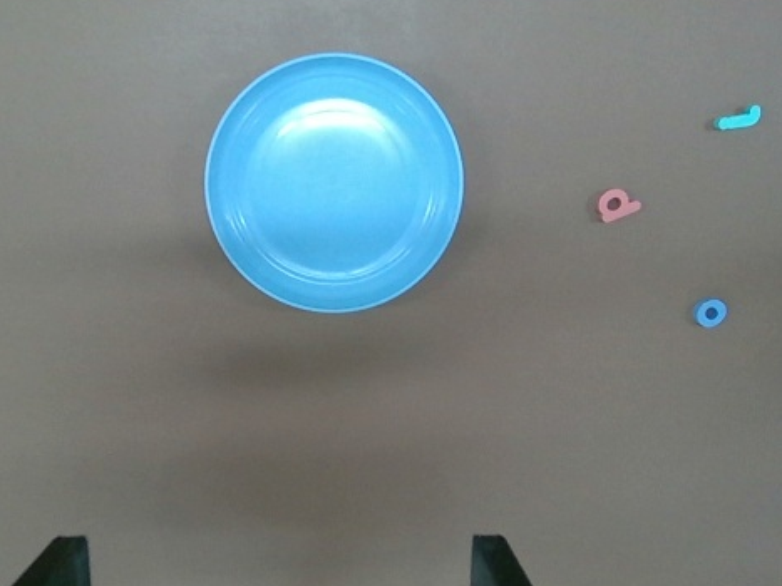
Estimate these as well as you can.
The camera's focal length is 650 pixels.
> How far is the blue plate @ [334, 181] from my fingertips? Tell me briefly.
Around 15.0 inches to the blue plate @ [334, 181].
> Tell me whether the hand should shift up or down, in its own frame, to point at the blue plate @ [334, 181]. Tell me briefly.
Move the gripper up.
